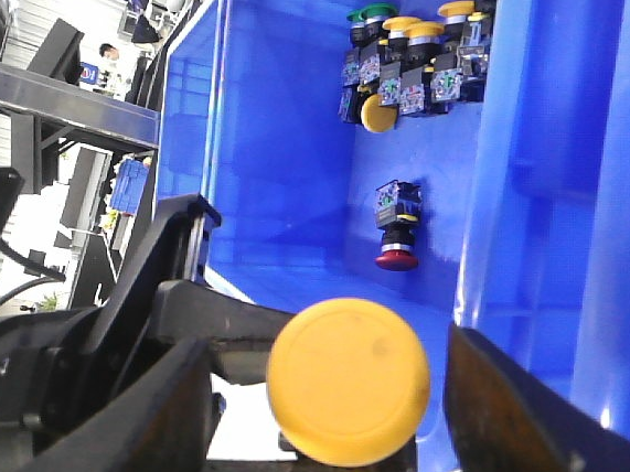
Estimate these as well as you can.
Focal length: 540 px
whats closer to the camera the yellow cap at column 348, row 378 or the dark red button at column 395, row 239
Answer in a sentence.
For the yellow cap at column 348, row 378 versus the dark red button at column 395, row 239, closer to the camera is the yellow cap.

How far back from the lens is point column 387, row 213, in millimeters? Answer in a sentence.
The depth of point column 387, row 213 is 522 millimeters.

Depth reading at point column 556, row 317, in millimeters? Answer in a sentence.
Relative to the camera, point column 556, row 317 sits at a depth of 202 millimeters.

From where the camera stands, is point column 457, row 433 or point column 444, row 174 closer? Answer in a sentence.
Looking at point column 457, row 433 and point column 444, row 174, the camera sits closer to point column 457, row 433.

Work out how far the yellow cap at column 348, row 378 is from the dark red button at column 395, row 239. (Unit: millimeters) Answer in a sentence.
The actual distance between the yellow cap at column 348, row 378 and the dark red button at column 395, row 239 is close to 417 millimeters.

depth of point column 286, row 76
(Unit: millimeters) Answer in a sentence.
The depth of point column 286, row 76 is 616 millimeters.

From where this photo was taken, how far away is point column 457, row 263, in millimeters? Answer in a sentence.
From the viewpoint of this photo, point column 457, row 263 is 471 millimeters away.

Tell me the distance between the camera and point column 199, row 345. (Unit: millimeters) Answer in a sentence.
The range from the camera to point column 199, row 345 is 110 millimeters.

